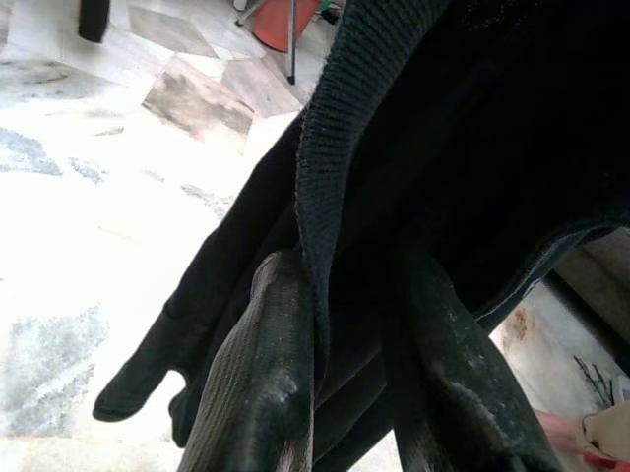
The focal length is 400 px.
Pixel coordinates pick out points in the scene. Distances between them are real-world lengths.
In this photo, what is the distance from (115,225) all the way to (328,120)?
849 millimetres

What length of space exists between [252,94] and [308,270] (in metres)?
1.32

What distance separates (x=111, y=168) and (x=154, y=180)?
90 millimetres

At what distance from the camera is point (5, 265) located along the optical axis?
666 mm

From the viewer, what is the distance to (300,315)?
6.6 centimetres

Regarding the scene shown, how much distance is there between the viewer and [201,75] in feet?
4.04

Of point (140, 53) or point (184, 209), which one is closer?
point (184, 209)

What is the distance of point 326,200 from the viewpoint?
6.9cm

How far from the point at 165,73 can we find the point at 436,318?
4.232 feet

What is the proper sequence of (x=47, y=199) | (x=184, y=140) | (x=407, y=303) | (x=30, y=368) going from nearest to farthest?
(x=407, y=303), (x=30, y=368), (x=47, y=199), (x=184, y=140)

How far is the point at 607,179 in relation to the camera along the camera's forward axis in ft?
0.23

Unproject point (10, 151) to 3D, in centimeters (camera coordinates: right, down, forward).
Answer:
(-62.2, -17.3, 79.6)

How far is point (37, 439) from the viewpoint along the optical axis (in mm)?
556

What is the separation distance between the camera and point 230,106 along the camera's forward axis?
3.927 ft

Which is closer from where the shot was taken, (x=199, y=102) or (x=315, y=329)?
(x=315, y=329)

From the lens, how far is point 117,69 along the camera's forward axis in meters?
1.07

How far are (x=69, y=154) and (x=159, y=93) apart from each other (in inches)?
13.38

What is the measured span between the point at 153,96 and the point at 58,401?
794 mm

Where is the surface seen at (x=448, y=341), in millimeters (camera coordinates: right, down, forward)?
(20, 16, 60)

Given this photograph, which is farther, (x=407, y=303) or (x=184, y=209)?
(x=184, y=209)

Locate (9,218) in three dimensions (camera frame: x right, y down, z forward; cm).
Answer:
(-56.3, -3.4, 71.8)

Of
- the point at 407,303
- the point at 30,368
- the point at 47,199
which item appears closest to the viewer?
the point at 407,303

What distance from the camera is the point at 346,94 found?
0.198 ft
